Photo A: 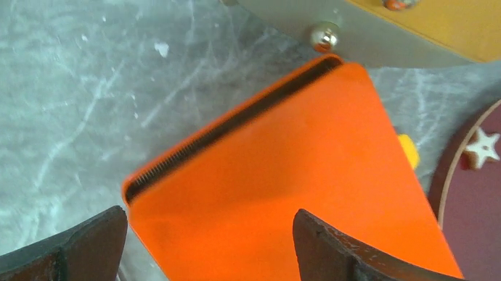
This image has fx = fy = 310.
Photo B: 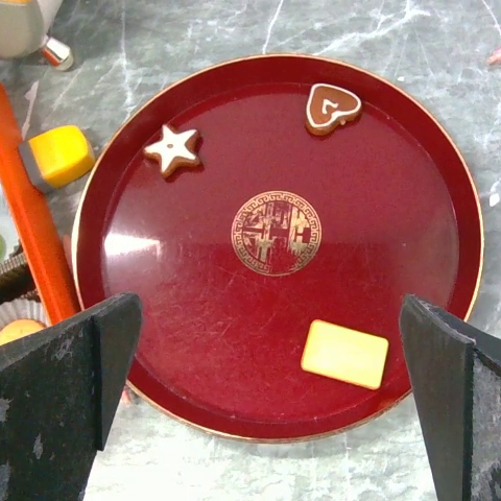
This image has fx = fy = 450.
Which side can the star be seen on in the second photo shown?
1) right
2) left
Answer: 2) left
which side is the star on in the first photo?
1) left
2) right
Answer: 2) right
